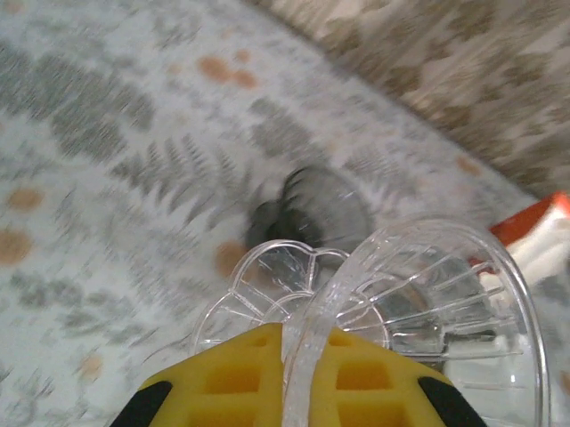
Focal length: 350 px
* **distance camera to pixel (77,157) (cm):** 29.5
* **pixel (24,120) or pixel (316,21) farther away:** pixel (316,21)
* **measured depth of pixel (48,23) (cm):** 32.8
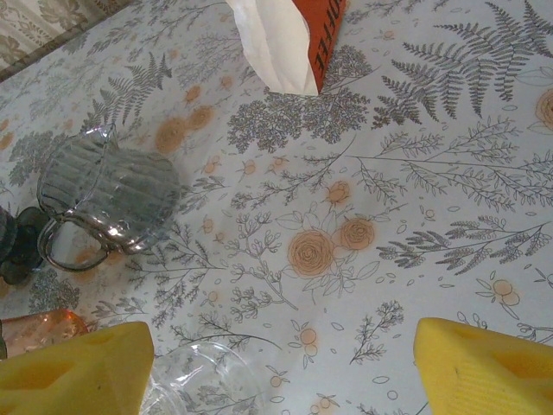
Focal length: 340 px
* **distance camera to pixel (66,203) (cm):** 29.3
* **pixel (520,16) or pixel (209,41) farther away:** pixel (209,41)
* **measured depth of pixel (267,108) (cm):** 34.5
